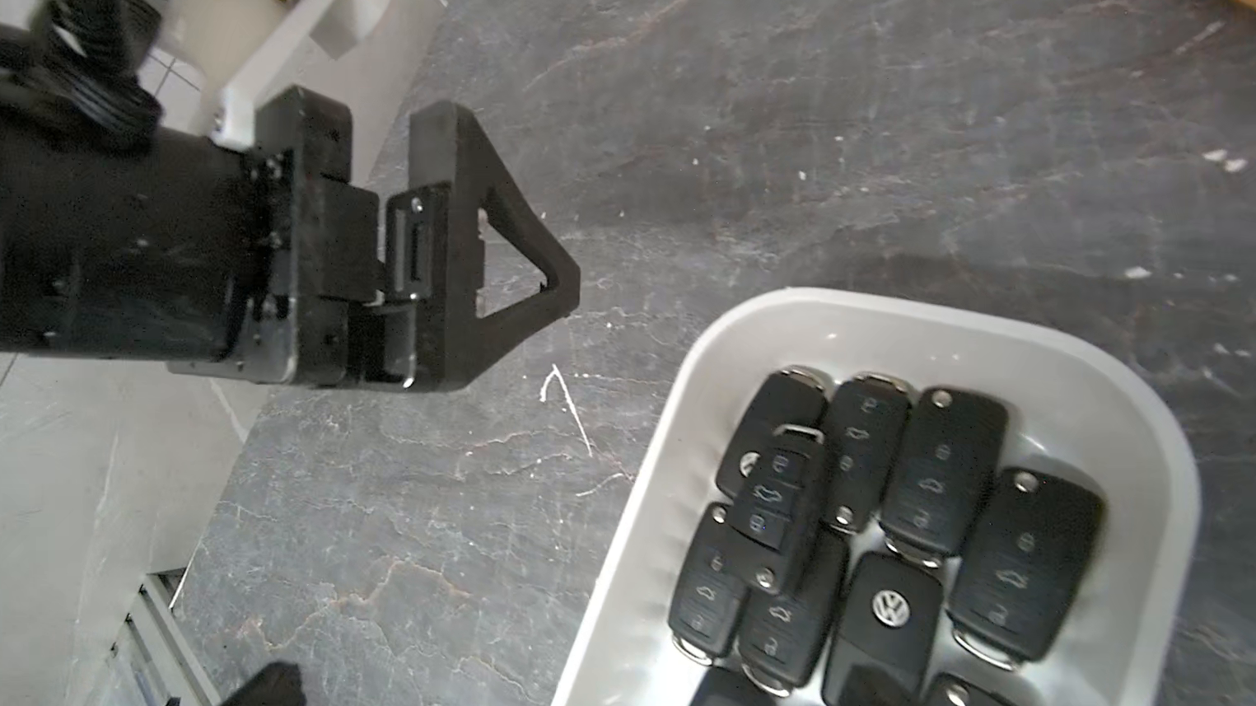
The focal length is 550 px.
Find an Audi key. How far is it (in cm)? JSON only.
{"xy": [864, 424], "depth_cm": 24.7}
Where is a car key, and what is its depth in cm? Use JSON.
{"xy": [1029, 554], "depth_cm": 20.3}
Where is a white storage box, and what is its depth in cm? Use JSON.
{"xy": [1094, 427], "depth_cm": 18.9}
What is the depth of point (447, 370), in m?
0.136
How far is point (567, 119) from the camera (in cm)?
45.3
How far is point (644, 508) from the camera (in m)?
0.245
